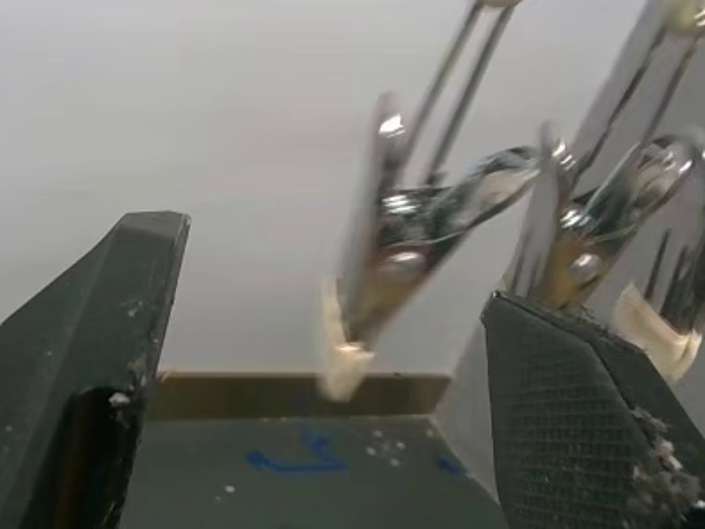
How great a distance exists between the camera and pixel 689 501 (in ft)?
0.22

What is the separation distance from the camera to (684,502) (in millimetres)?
66

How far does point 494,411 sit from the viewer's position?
10.0 cm

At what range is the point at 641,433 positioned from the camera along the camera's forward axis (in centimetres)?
7.2

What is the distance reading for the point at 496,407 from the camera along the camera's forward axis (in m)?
0.10

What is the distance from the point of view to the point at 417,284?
0.18 meters

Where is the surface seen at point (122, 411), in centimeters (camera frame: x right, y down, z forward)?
(-2.1, 1.3, 6.3)

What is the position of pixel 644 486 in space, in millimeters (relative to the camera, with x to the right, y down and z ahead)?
(28, 21, 70)

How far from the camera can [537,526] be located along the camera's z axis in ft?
0.27

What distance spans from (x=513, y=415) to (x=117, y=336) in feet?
0.17

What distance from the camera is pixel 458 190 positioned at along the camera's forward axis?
17.8cm

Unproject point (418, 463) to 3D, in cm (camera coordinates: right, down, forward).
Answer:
(9.5, 29.1, 105.7)

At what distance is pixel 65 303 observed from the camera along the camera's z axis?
7.1 centimetres
